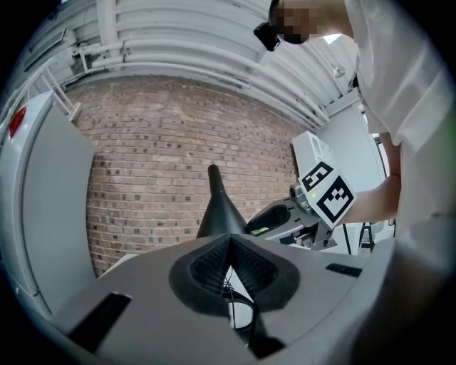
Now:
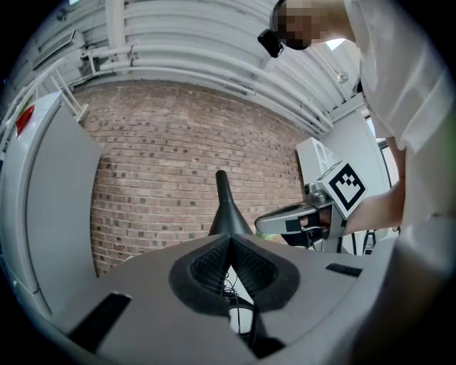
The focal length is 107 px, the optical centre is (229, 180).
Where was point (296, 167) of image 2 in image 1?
[292, 161]
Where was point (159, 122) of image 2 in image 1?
[153, 118]
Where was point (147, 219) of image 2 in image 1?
[142, 216]
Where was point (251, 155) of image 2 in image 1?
[246, 149]
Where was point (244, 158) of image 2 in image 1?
[238, 152]
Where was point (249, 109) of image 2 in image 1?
[243, 103]
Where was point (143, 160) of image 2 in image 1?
[137, 157]
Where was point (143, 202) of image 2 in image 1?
[138, 199]
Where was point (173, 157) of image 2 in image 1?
[167, 152]
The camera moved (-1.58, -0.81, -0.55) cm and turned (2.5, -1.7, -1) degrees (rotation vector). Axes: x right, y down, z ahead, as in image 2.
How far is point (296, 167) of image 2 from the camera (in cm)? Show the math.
Same point in image 1: (292, 161)
Lens distortion: too large to triangulate
Estimated depth: about 135.2 cm
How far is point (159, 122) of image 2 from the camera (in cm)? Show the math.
Same point in image 1: (153, 118)
Lens distortion: too large to triangulate
Estimated depth: about 80.2 cm
